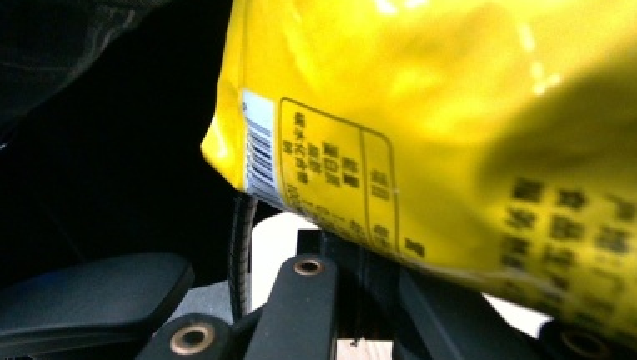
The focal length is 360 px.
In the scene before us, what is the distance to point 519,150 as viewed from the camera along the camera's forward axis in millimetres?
47

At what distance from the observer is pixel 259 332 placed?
0.056 meters

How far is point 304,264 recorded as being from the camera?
0.250 ft

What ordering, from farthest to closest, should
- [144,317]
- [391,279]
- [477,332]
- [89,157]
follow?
[89,157] → [144,317] → [391,279] → [477,332]

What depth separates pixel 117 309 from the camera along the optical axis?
10.69 inches

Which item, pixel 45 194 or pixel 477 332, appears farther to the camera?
pixel 45 194

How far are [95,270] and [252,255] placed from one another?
144 millimetres

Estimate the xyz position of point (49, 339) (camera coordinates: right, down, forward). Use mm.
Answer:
(-202, 120, 266)

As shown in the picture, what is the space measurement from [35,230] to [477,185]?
3.039 ft

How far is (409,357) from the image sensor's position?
7.1 centimetres

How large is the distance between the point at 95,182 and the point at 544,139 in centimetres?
82.0

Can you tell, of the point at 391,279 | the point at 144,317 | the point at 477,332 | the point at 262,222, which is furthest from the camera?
the point at 262,222

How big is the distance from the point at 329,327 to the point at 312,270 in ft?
0.061

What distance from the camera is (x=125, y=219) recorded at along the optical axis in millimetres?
747

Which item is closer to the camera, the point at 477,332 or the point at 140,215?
the point at 477,332

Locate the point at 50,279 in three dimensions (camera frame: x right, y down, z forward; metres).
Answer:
(-0.251, 0.093, 0.333)

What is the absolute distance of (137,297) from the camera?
0.281m

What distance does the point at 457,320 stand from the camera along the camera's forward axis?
2.34 inches

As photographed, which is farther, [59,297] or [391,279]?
[59,297]

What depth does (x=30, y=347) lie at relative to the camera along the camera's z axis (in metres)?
0.273

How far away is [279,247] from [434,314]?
1.063 ft

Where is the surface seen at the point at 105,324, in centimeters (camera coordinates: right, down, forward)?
(-15.6, 10.6, 26.1)
